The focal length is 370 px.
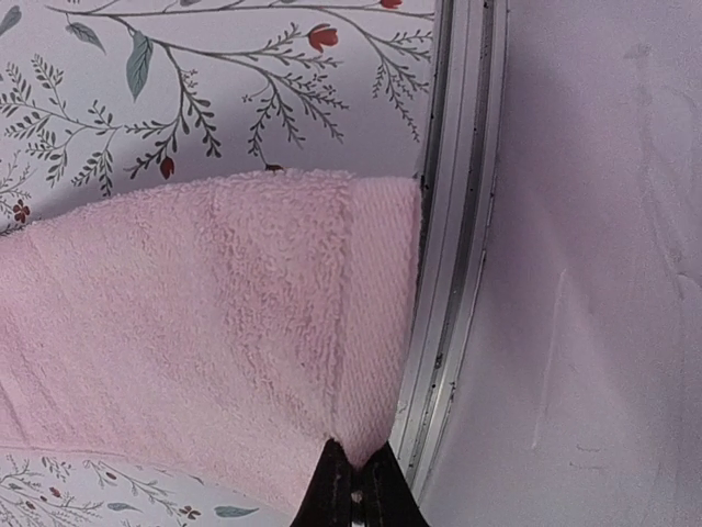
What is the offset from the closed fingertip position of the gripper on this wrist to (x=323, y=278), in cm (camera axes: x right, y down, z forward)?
(-1.3, -4.6, 4.9)

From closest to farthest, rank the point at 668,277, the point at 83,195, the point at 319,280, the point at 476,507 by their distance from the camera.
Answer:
1. the point at 668,277
2. the point at 319,280
3. the point at 83,195
4. the point at 476,507

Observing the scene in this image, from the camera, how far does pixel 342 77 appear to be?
16.9 centimetres

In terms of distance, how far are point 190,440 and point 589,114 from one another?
10.26 inches

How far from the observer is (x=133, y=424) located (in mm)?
179

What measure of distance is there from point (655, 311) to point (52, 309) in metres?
0.281

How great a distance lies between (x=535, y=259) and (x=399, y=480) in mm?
148

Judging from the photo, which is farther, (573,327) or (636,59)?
(573,327)

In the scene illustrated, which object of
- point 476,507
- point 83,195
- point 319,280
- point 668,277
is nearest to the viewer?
point 668,277

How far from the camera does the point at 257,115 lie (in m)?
0.169

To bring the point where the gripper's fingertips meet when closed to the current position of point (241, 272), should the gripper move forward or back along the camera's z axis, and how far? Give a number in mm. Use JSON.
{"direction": "forward", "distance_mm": 54}

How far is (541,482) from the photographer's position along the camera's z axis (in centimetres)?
14.1

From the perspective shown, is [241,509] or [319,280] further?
[241,509]

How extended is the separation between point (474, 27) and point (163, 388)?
0.867 ft

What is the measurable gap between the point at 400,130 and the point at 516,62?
0.102m

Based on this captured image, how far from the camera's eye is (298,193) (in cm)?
14.1

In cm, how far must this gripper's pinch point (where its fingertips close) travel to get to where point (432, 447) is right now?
19.9

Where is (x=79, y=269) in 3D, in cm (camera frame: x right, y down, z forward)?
(-13.7, 0.4, 15.3)

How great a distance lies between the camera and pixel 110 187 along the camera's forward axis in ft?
0.547

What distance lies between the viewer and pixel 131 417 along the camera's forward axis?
0.177m

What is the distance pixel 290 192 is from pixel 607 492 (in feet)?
0.564

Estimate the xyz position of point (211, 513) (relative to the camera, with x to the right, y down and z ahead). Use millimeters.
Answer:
(-99, 176, 207)

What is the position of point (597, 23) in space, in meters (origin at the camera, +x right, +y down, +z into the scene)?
(0.115, -0.111, 0.125)

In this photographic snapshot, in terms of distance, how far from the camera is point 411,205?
0.113m

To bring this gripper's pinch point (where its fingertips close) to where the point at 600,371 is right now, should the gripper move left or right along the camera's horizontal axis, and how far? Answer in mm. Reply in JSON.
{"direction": "right", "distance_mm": 98}

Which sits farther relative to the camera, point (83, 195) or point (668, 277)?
point (83, 195)

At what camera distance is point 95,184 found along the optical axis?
0.165 m
